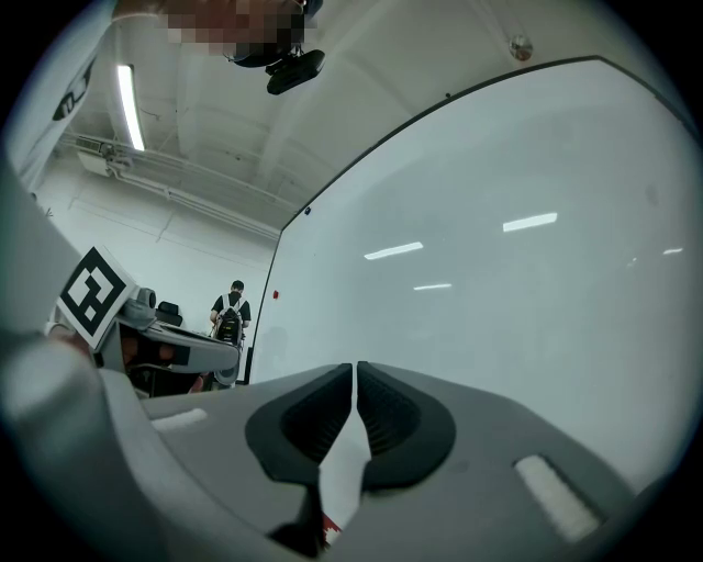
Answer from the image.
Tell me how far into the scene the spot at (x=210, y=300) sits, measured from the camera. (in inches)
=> 91.6 inches.
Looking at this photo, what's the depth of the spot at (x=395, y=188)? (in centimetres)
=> 25.1 centimetres.
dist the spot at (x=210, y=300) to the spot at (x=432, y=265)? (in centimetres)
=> 333.9 centimetres.
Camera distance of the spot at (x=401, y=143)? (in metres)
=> 0.274 metres.
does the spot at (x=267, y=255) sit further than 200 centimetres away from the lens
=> Yes.
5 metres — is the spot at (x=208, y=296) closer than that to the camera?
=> Yes.
